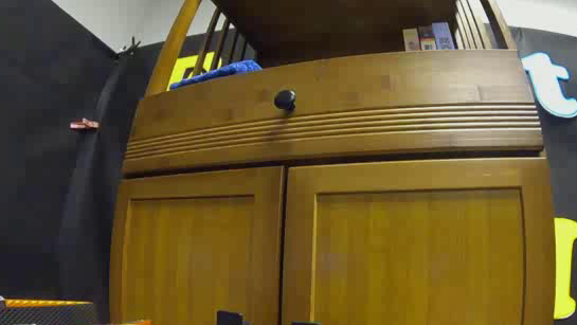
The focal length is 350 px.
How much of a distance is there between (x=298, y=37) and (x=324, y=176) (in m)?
0.69

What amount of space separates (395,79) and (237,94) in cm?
20.7

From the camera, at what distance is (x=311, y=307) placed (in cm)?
31.3

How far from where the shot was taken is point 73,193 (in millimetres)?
980

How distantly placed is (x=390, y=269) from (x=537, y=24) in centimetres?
130.2

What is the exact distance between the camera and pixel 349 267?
0.32 metres

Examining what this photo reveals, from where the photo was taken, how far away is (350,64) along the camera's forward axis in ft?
1.34

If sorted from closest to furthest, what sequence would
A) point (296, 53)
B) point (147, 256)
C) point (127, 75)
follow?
point (147, 256), point (296, 53), point (127, 75)

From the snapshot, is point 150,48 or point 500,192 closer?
point 500,192

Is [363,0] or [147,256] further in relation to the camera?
[363,0]

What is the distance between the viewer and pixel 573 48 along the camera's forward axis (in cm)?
82.9

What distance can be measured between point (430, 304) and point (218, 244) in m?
0.25

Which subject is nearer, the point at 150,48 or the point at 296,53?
the point at 296,53

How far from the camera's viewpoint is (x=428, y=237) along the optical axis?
0.970 feet

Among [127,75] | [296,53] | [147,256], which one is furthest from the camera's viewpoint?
[127,75]

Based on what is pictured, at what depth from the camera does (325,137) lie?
37.5 cm

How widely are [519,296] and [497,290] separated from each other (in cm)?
2.5

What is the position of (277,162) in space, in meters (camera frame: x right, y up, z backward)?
(-0.012, 0.000, -0.392)

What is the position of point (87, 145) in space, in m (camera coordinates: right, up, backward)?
(-0.718, 0.090, -1.057)

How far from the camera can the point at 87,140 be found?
1066 millimetres

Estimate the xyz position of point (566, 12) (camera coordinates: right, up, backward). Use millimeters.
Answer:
(1133, 801, -948)

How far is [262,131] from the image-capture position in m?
0.41

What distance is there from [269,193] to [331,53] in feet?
2.17
